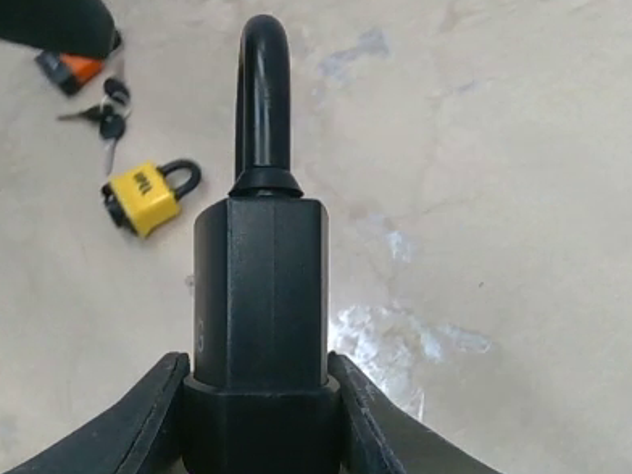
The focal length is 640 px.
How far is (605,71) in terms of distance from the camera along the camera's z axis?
1.499 feet

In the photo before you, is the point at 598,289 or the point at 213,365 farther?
the point at 598,289

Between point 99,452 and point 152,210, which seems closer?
point 99,452

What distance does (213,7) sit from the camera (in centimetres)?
55.3

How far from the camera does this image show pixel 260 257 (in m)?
0.101

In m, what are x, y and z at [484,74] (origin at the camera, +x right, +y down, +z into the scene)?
(0.119, -0.114, 0.473)

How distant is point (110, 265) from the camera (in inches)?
17.58

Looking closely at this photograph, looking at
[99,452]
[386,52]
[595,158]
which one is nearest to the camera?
[99,452]

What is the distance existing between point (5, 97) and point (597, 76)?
0.472 meters

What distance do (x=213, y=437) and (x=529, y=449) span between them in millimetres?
296

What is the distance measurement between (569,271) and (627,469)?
117 mm

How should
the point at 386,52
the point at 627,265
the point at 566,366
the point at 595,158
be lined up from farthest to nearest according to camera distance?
1. the point at 386,52
2. the point at 595,158
3. the point at 627,265
4. the point at 566,366

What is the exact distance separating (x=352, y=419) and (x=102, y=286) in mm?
372

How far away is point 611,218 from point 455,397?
0.489 ft

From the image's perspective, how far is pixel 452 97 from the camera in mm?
468

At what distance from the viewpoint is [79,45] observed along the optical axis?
0.177m

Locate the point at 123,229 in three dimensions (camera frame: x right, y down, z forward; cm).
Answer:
(-14.2, -0.5, 45.9)

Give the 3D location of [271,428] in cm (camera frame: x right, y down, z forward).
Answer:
(-0.7, 2.9, 9.6)

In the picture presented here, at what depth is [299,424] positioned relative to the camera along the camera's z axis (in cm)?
9.6

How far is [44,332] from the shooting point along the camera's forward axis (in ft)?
1.405

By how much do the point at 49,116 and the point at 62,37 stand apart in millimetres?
385

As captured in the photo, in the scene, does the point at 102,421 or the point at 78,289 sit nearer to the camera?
the point at 102,421

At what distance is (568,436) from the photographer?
347 mm
